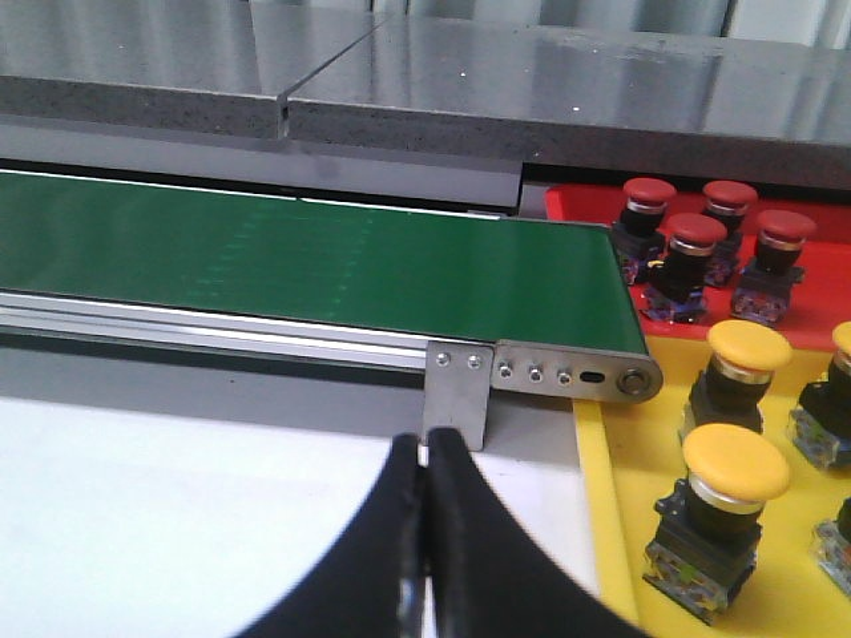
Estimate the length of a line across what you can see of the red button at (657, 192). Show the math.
Physical size ~ 3.7 cm
Endpoints: (624, 192), (676, 192)
Size in pixels = 676 - 624 = 52 px
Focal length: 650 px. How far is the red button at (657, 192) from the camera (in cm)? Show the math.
Distance from the camera = focal length * physical size / size in pixels = 650 * 3.7 / 52 = 46.2 cm
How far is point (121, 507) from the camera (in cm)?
31.2
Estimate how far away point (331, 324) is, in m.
0.327
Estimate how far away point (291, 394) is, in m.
0.389
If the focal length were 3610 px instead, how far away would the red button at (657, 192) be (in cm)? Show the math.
Distance from the camera = focal length * physical size / size in pixels = 3610 * 3.7 / 52 = 256.9 cm
